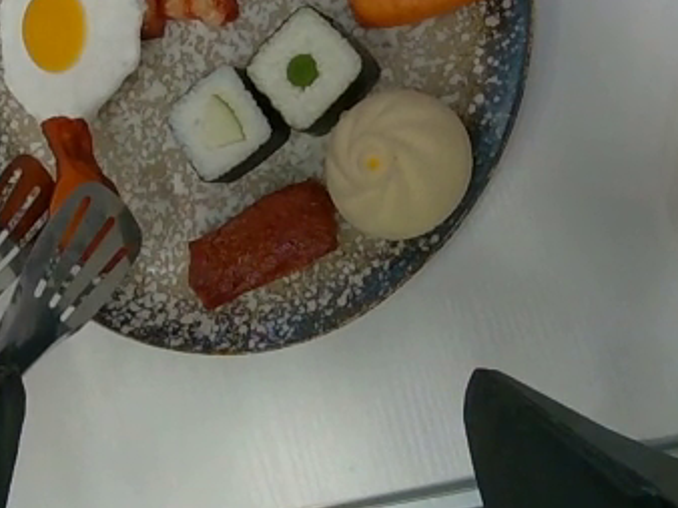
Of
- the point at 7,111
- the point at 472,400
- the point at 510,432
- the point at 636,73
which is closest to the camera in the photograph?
the point at 510,432

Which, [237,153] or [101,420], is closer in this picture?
[237,153]

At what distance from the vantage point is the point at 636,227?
32.7cm

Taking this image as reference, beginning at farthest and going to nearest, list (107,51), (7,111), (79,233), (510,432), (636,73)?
(7,111)
(107,51)
(636,73)
(79,233)
(510,432)

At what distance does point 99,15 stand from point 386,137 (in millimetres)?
149

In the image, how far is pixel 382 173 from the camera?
0.303 meters

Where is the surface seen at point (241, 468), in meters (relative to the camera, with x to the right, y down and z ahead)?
(-0.048, 0.105, 0.376)

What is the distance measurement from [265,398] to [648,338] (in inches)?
6.61

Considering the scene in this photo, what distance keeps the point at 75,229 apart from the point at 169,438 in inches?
5.57

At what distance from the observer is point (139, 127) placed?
1.223 feet

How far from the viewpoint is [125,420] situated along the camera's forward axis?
1.283 ft

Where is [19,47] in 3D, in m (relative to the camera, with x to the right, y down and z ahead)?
(-0.157, -0.101, 0.373)

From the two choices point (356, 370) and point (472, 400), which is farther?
point (356, 370)

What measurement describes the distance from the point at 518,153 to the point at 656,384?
0.109 metres

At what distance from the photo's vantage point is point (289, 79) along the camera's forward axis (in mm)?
331

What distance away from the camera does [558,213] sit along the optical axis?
33.4cm

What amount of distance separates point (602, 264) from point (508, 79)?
0.084 m

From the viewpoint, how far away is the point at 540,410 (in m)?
0.120

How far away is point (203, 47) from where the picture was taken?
36.3 cm

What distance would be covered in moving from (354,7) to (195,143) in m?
0.087

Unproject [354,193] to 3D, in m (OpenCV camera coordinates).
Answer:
(0.005, -0.023, 0.311)

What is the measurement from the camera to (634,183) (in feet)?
1.072

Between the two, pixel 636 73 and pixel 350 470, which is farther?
pixel 350 470
